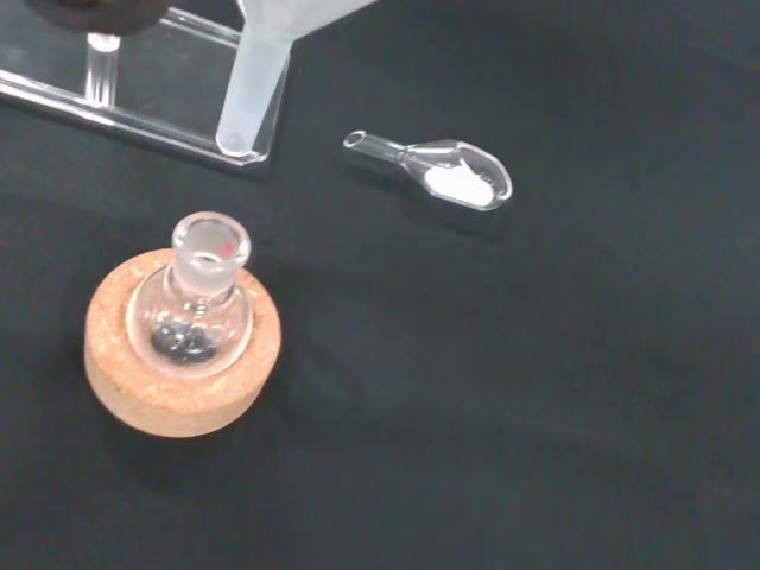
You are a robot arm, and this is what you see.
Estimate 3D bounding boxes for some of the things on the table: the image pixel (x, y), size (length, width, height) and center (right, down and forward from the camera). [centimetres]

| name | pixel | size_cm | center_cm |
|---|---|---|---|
| glass weighing funnel | [455, 171] | [10.5, 2.7, 2.4] | [3.2, -7.1, 43.7] |

